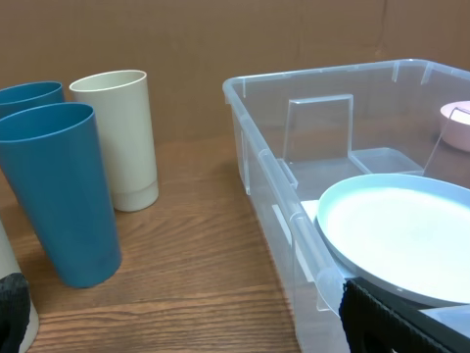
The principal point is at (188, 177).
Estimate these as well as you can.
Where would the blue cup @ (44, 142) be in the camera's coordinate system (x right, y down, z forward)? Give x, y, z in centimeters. (-10.5, -2.6, 23.2)
